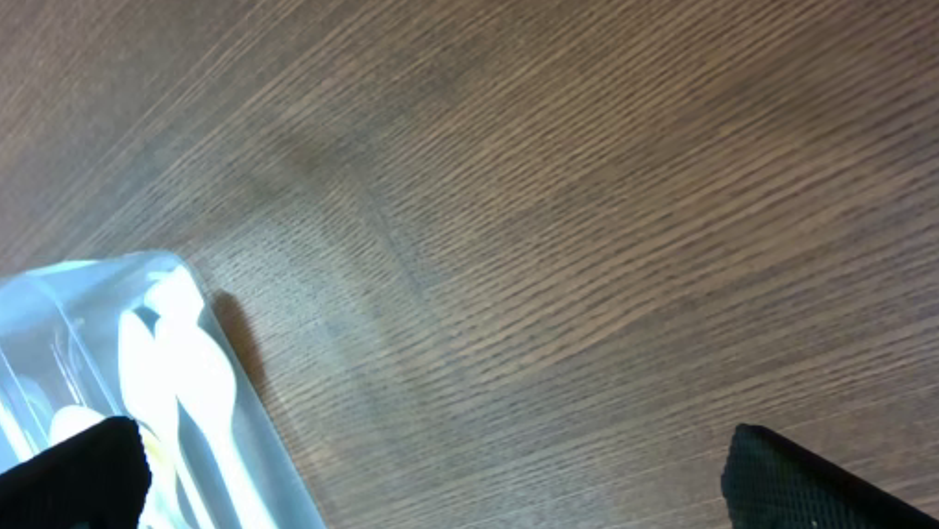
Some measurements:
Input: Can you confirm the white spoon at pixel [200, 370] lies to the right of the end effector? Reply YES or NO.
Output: NO
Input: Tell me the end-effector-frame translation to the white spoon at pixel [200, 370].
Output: 10.2 cm to the left, 9.2 cm down and 13.8 cm forward
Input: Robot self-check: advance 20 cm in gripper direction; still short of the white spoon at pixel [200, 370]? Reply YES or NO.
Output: NO
